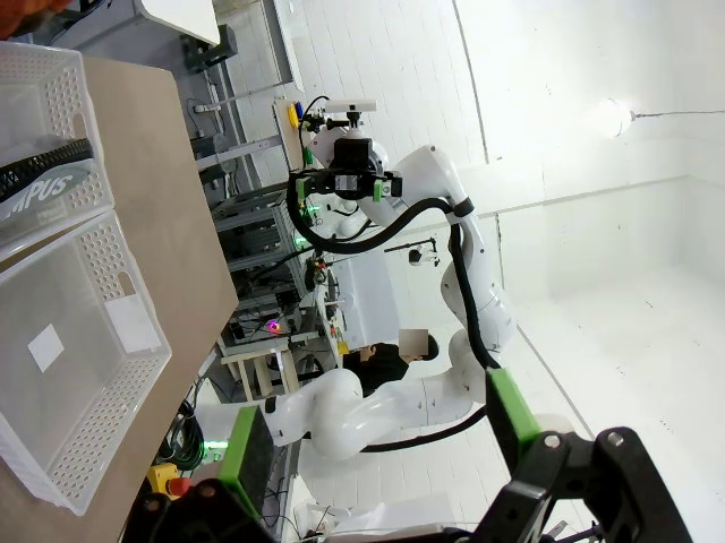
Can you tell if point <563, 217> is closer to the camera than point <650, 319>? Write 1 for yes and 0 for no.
0
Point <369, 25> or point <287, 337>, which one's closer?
point <287, 337>
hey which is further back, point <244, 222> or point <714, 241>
point <714, 241>
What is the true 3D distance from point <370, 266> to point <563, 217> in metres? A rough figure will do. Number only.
2.3
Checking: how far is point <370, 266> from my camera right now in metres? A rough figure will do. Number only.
3.3
